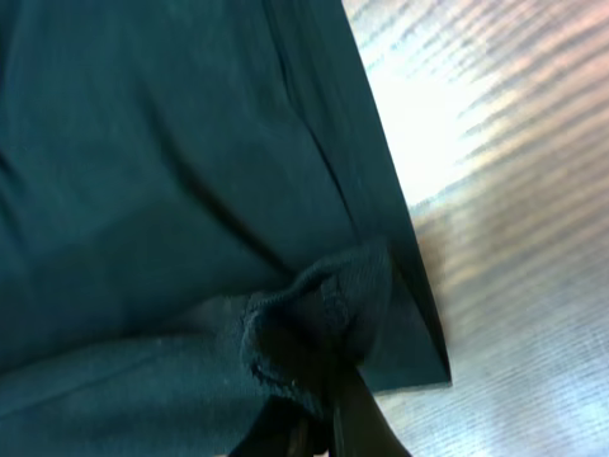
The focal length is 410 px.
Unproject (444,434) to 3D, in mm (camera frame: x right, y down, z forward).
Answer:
(68, 100, 196)

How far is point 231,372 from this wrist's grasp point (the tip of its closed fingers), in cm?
13.9

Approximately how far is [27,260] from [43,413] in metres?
0.099

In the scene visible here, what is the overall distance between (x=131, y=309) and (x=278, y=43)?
0.168 m

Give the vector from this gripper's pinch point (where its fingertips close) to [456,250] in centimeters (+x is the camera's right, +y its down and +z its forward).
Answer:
(6.5, -2.4, 8.8)

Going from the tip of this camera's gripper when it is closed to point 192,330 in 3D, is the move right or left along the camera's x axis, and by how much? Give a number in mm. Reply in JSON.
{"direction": "left", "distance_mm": 65}

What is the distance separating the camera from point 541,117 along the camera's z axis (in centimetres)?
16.5

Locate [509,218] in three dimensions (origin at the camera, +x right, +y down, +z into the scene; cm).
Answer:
(8.9, -0.4, 17.4)

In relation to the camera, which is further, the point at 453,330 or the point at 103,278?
the point at 103,278

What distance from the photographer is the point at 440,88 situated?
0.175 metres

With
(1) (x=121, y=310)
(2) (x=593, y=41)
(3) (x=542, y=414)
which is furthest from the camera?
(1) (x=121, y=310)

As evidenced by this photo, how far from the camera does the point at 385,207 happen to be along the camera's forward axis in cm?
19.0

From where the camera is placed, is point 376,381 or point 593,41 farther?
point 376,381

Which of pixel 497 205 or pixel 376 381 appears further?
pixel 376 381

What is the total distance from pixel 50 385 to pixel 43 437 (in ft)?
0.115

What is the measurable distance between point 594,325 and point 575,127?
0.083 metres

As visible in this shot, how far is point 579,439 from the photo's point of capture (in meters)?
0.177

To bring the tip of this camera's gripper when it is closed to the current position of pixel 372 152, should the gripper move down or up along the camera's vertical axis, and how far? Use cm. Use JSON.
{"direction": "up", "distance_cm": 6.9}

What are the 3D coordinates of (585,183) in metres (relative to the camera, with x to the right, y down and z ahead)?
(0.115, -0.018, 0.163)

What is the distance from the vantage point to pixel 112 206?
0.235m

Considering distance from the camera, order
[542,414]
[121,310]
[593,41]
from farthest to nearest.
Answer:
[121,310]
[542,414]
[593,41]

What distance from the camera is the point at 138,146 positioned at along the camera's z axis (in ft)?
0.733

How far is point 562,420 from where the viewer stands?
0.584 ft

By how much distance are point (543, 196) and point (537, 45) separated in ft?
0.201

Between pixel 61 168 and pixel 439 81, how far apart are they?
0.690ft

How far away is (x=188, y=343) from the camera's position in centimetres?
22.9

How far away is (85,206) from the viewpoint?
24.1 cm
